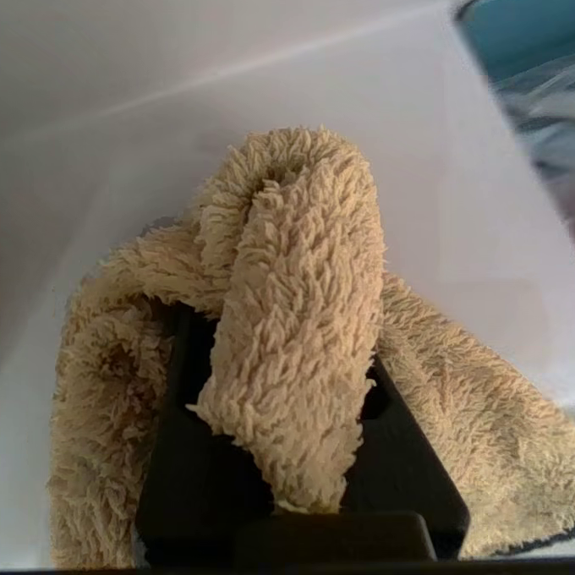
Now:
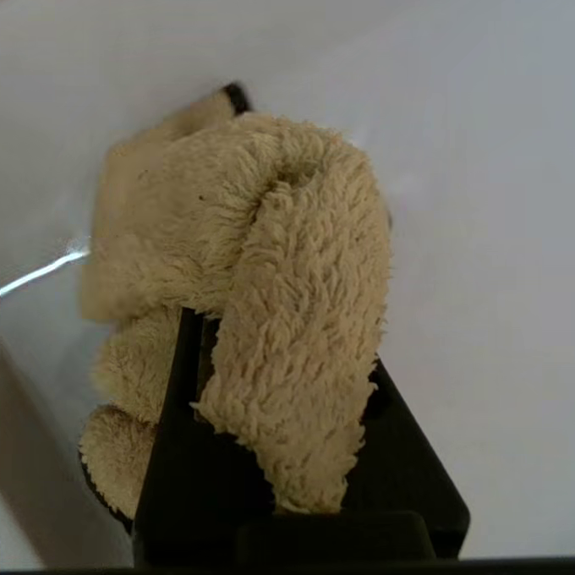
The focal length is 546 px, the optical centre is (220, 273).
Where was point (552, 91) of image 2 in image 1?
out of view
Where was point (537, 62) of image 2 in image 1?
out of view
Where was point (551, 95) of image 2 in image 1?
out of view
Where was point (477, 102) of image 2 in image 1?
out of view
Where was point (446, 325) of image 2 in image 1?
out of view
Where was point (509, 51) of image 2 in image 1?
out of view
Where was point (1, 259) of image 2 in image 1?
out of view
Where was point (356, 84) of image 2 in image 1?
out of view
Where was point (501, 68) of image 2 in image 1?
out of view
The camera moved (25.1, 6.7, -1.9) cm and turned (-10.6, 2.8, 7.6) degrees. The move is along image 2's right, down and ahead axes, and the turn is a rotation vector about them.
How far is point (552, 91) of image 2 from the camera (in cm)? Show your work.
Match in image 1: out of view, so can't triangulate
Depth by eye ≈ 24.4 cm
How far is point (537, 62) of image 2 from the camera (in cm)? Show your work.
Match in image 1: out of view, so can't triangulate
Depth by eye ≈ 24.3 cm
